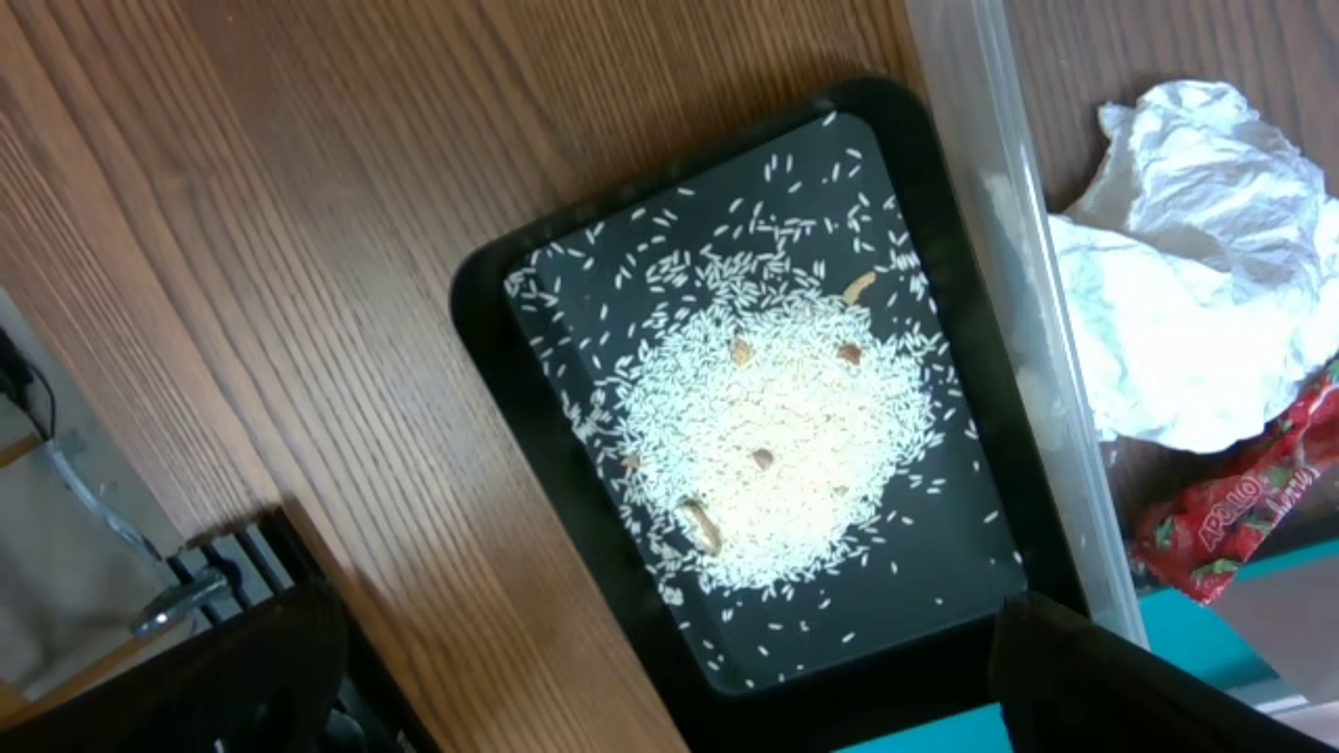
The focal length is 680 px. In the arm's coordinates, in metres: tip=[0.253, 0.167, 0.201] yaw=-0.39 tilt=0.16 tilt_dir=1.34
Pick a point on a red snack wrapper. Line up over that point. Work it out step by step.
Red snack wrapper: at (1201, 532)
Going straight down, the gripper lands at: (688, 309)
Gap right in the image: about 0.215 m
Gap up in the image: about -0.082 m
Image right, in the arm's axes = (cos(yaw), sin(yaw)) = (cos(-0.39), sin(-0.39)) = (0.925, -0.380)
Image up, in the arm's axes = (-sin(yaw), cos(yaw)) = (0.380, 0.925)
Move = gap right * image right + gap up * image up = 0.215 * (0.925, -0.380) + (-0.082) * (0.380, 0.925) = (0.168, -0.158) m
Goal = tip + move = (0.253, 0.167) + (0.168, -0.158) = (0.421, 0.009) m
Length of the move = sqrt(0.168^2 + (-0.158)^2) = 0.231 m
Lined up already (within 0.02 m)? 0.231 >= 0.02, so no
